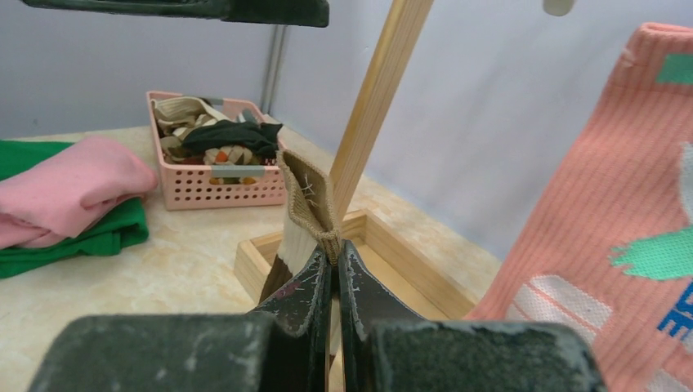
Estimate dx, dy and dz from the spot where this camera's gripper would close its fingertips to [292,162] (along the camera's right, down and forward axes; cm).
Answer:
(-2.1, -3.6, 1.0)

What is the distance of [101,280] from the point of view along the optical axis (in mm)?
397

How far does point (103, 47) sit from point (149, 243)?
42.8 centimetres

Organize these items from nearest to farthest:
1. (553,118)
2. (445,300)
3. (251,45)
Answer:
1. (445,300)
2. (553,118)
3. (251,45)

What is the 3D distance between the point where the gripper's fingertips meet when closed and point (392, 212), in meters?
0.577

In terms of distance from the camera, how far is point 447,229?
0.722 m

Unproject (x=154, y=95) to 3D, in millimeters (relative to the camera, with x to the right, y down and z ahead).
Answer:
(-366, -197, 669)

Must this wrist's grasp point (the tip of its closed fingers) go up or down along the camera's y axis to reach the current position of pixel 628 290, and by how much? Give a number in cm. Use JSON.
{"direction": "down", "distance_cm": 2.3}

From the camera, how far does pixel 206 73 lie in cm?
82.5

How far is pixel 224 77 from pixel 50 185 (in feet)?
1.860

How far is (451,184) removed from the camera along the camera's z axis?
73.4 cm

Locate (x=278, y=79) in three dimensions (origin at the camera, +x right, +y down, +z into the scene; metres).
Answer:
(-0.186, -0.323, 0.959)

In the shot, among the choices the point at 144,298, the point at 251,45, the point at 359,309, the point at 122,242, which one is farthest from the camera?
the point at 251,45

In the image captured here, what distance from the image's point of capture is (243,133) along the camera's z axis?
0.585m

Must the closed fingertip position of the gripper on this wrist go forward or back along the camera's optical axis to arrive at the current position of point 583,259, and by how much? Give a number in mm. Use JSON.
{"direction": "forward", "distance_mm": 27}

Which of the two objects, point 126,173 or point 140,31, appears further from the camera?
point 140,31

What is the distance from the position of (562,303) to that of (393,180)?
2.091ft

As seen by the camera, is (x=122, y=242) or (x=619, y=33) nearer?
(x=122, y=242)

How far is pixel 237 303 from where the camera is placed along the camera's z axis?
42.4cm

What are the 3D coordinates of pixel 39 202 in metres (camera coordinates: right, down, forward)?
(-0.315, 0.004, 0.358)

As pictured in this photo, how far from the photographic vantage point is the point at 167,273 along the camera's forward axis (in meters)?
0.432

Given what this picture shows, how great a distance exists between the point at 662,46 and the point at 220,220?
52.4cm

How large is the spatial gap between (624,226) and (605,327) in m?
0.051

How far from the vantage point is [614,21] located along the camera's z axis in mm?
526

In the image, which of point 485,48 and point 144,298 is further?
point 485,48

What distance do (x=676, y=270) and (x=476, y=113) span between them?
56.3 cm

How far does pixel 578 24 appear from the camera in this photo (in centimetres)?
55.2
